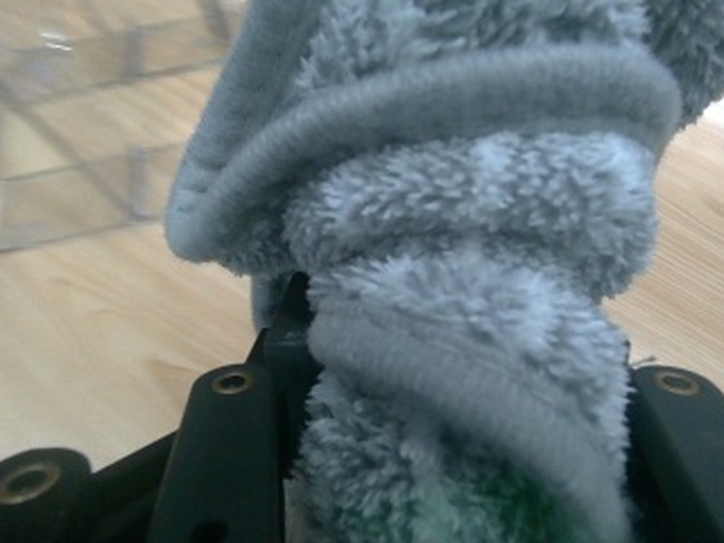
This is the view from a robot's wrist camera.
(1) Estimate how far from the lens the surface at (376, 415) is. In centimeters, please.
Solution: Somewhere near 6.9 centimeters.
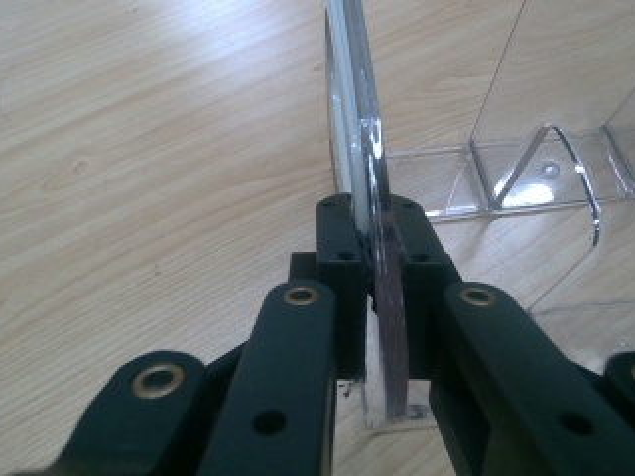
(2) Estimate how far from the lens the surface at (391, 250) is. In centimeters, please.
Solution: Somewhere near 8.7 centimeters.
